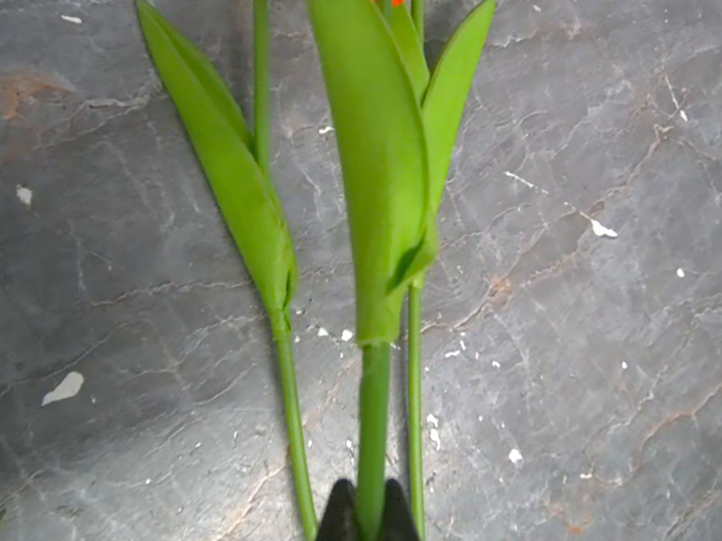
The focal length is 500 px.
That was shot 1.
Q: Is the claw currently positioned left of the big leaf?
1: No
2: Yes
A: 1
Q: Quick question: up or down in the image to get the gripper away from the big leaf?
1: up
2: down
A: 2
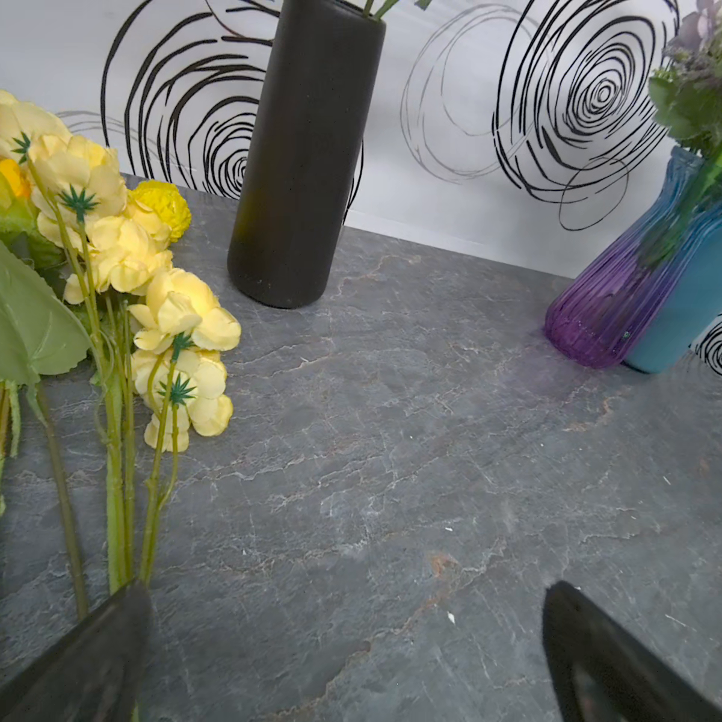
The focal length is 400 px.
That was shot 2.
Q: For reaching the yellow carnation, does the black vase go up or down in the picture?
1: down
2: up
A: 1
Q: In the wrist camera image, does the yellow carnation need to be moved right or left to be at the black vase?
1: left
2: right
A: 2
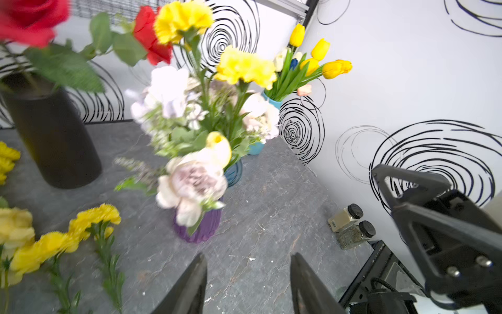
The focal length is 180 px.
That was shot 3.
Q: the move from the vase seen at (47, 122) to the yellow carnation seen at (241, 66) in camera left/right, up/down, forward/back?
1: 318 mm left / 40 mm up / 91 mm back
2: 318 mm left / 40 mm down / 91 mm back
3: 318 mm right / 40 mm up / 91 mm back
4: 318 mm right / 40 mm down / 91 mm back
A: 3
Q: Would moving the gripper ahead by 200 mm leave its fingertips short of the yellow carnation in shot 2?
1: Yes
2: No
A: 1
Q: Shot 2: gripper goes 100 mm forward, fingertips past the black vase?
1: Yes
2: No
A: 2
